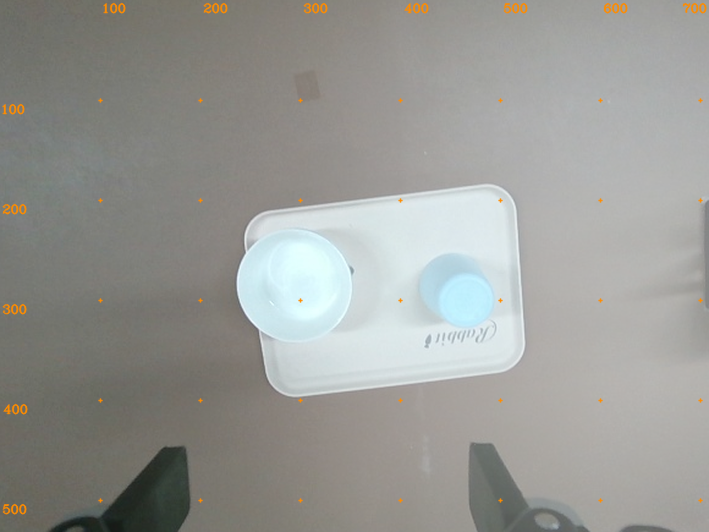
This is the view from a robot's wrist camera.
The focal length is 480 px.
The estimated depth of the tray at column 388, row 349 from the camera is 55.8 centimeters.
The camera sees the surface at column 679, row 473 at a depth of 58.0 centimeters.
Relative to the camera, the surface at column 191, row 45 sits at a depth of 51.0 centimeters.
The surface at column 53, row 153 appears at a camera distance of 52.8 centimeters.
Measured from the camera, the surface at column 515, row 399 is 56.8 centimeters away.
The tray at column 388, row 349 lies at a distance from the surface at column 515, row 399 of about 16.8 centimeters.
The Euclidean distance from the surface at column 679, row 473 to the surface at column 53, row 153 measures 83.9 centimeters.
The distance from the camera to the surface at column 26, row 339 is 56.0 centimeters.
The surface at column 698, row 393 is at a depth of 56.5 centimeters.
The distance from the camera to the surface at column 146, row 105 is 52.0 centimeters.
